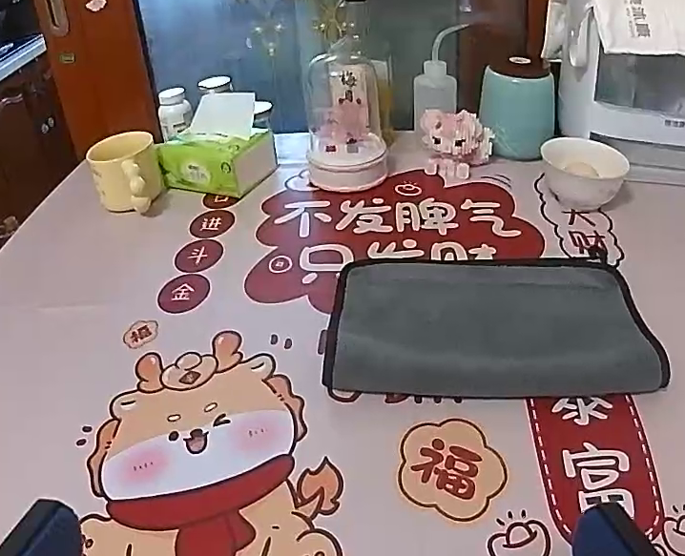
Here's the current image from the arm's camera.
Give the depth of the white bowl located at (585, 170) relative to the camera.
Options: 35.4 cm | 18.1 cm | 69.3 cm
69.3 cm
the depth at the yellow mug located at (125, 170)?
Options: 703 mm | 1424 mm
703 mm
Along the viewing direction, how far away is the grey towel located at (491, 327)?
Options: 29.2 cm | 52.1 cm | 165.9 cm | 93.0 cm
52.1 cm
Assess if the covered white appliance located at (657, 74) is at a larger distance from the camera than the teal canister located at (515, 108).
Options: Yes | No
No
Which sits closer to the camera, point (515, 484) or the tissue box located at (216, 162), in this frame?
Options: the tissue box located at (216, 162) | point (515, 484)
point (515, 484)
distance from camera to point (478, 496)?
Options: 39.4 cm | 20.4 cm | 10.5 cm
39.4 cm
